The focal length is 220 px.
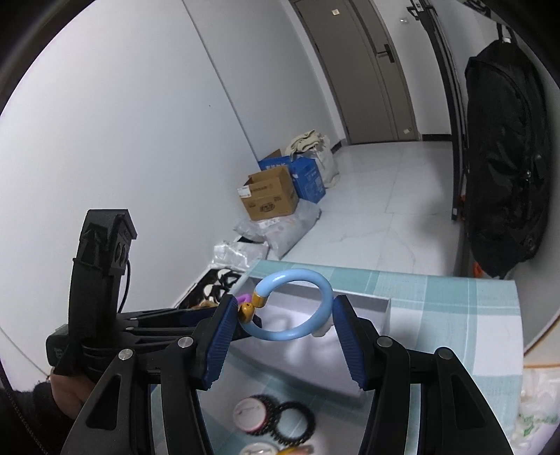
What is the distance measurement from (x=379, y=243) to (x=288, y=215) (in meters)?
0.49

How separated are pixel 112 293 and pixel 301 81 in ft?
7.15

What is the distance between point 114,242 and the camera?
0.344 ft

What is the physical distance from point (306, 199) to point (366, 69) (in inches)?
64.90

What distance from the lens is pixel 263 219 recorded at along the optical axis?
1.18 m

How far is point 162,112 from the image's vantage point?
0.77 m

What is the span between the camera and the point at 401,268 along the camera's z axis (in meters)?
0.76

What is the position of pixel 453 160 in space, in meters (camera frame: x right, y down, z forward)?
(0.686, -0.341, 0.636)

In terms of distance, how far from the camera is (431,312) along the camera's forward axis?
20.2 centimetres

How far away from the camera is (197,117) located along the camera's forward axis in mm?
924

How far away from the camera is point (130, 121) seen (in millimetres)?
656

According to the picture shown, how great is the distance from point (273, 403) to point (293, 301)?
0.13 metres

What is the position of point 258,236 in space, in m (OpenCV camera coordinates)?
(-0.148, -0.039, 1.152)

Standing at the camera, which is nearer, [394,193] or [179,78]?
[179,78]

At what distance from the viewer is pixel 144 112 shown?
27.36 inches

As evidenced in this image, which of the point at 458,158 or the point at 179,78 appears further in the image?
the point at 179,78

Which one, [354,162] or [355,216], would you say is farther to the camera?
[354,162]
